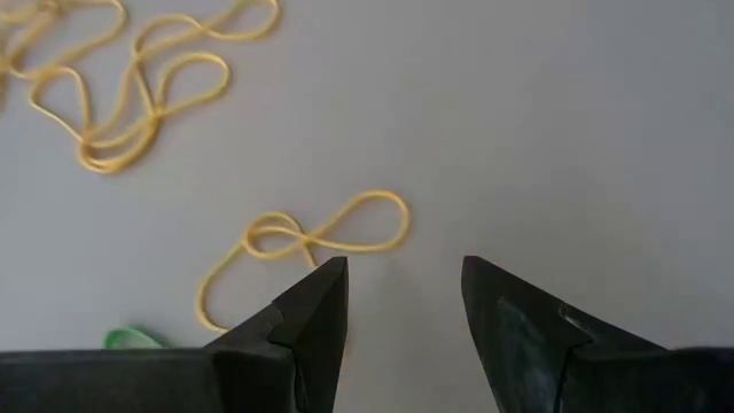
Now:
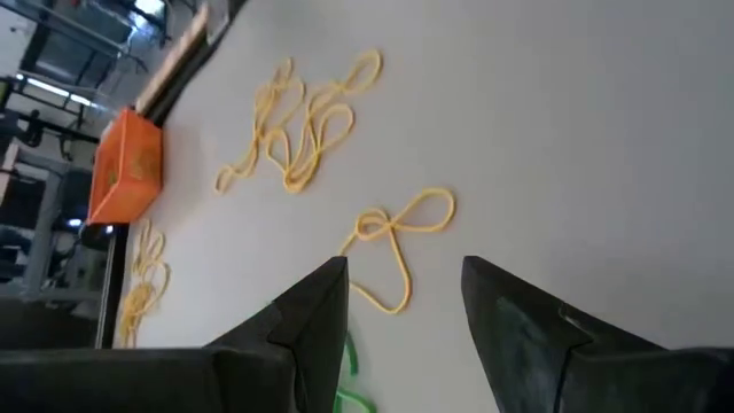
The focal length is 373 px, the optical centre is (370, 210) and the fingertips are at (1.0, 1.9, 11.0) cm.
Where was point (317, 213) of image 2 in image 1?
[155, 212]
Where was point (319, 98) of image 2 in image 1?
[158, 34]
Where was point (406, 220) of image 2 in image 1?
[332, 234]
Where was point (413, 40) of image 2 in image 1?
out of view
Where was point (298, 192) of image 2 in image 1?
[112, 173]
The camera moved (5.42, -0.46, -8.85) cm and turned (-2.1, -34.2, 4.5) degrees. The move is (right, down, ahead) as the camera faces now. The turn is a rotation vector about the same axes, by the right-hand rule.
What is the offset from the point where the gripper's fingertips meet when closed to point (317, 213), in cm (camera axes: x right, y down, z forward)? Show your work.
Match in image 1: (155, 212)
Lens distortion: small
Corrected for the turn = (155, 212) rotated by (2.1, 34.2, -4.5) degrees = (398, 205)
Parallax in x = 398 − 317 = 81 px
Pixels from centre = 398 − 370 = 28 px
Depth = (focal length × move right − pixels from centre × move ahead) / parallax = (373 × 5.42 − 28 × (-8.85)) / 81 = (2021.66 − (-247.8)) / 81 = 2269.46 / 81 = 28.0 cm
Right of the camera = (x − centre x) × depth / focal length = (317 − 370) × 28.0 / 373 = -4.0 cm
Down from the camera = (y − centre y) × depth / focal length = (213 − 210) × 28.0 / 373 = 0.2 cm
Offset = (right, down, depth) − fingertips = (-4.0, 0.2, 28.0) − (1.0, 1.9, 11.0) = (-5.0, -1.7, 17.0) cm
Between the fingers? no
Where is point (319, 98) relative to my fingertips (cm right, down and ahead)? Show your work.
Match in image 1: (158, 34)
Lens distortion: small
Corrected for the turn = (158, 34) rotated by (2.1, 34.2, -4.5) degrees = (387, 49)
Parallax in x = 387 − 319 = 68 px
Pixels from centre = 387 − 370 = 17 px
Depth = (focal length × move right − pixels from centre × move ahead) / parallax = (373 × 5.42 − 17 × (-8.85)) / 68 = (2021.66 − (-150.45)) / 68 = 2172.11 / 68 = 31.9 cm
Right of the camera = (x − centre x) × depth / focal length = (319 − 370) × 31.9 / 373 = -4.4 cm
Down from the camera = (y − centre y) × depth / focal length = (98 − 210) × 31.9 / 373 = -9.6 cm
Offset = (right, down, depth) − fingertips = (-4.4, -9.6, 31.9) − (1.0, 1.9, 11.0) = (-5.4, -11.5, 20.9) cm
Between the fingers? no
